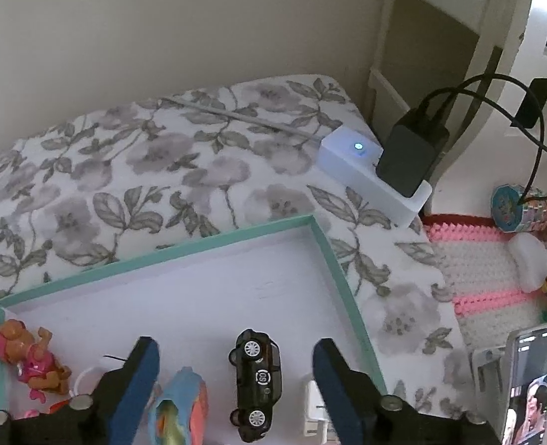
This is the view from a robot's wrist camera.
How far away does the black charger at 412,150 sit from the point where this was shot? Reply in plain English.
Answer: 22.4 cm or so.
How far away does the black toy car at 258,384 sit from the point where this was shot? Reply in plain English.
Answer: 16.6 cm or so.
How far away does the blue-orange toy at 178,419 sit from the point where this was shot? Reply in plain English.
Answer: 12.0 cm or so.
How far away does the white power block at 367,170 sit from the point where this was shot? Reply in plain English.
Answer: 27.6 cm or so.
How far away does the pink crocheted mat at 477,269 sit from the point where this was shot? Reply in plain English.
Answer: 27.2 cm or so.
How far away does the teal-rimmed white tray at 347,304 sit from the point where this was shot? Reply in plain English.
Answer: 21.2 cm or so.
